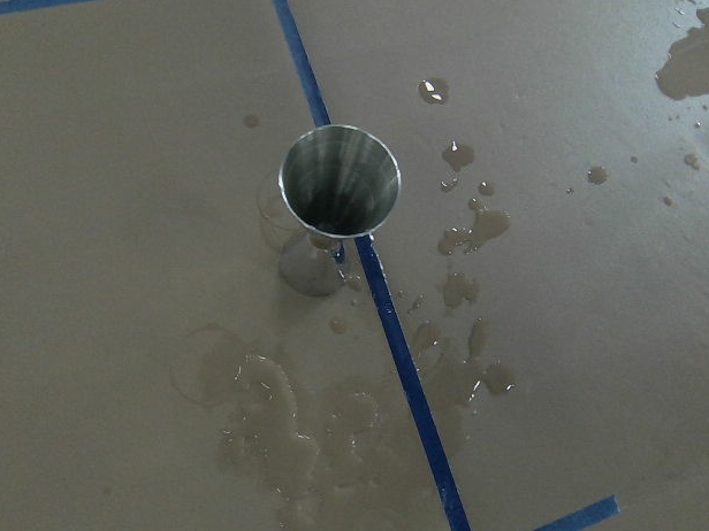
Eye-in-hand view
Would point (132, 506) be farther from the viewpoint than point (246, 262)? no
camera to point (46, 261) distance pls
Tell me briefly. Estimated at 29.6 cm.
Work out how far point (196, 135) is from the camera's viewpoint. Tell me briefly. About 33.0 cm.
Which has the larger depth value, point (322, 15) or point (25, 290)? Tell me briefly. point (322, 15)
